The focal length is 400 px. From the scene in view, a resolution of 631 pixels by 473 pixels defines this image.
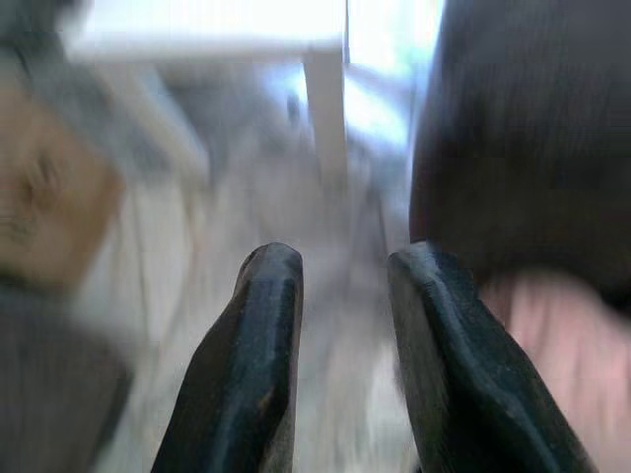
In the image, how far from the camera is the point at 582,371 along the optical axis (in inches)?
13.02

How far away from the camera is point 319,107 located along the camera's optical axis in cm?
55.5

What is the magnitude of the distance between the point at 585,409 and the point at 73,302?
832mm

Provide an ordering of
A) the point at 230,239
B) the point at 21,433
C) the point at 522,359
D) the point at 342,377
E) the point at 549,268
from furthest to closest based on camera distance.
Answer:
the point at 230,239, the point at 342,377, the point at 21,433, the point at 549,268, the point at 522,359

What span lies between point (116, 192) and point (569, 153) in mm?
831

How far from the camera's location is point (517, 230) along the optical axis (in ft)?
0.958

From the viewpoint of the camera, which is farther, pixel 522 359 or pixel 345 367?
pixel 345 367

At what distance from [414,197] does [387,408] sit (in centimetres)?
40.7

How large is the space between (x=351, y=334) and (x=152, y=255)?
420 millimetres

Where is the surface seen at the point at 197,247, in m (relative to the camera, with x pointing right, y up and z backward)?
(-0.234, -0.027, -0.770)

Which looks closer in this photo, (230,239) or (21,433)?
(21,433)

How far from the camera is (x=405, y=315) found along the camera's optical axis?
3.40 inches

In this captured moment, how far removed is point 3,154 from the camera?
0.597 metres

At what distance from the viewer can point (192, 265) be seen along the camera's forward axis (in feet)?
2.491

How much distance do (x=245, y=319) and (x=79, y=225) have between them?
2.680 ft

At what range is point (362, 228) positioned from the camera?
2.394ft

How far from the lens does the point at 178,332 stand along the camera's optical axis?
2.359 ft

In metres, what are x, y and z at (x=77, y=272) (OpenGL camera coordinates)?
(-0.468, -0.075, -0.768)

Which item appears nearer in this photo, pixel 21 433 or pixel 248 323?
pixel 248 323

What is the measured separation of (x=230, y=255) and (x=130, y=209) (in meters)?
0.248

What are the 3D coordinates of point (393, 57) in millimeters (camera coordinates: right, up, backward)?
(163, 380, -852)

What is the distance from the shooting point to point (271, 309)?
0.068 meters

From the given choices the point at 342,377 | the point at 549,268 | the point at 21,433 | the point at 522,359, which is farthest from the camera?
the point at 342,377
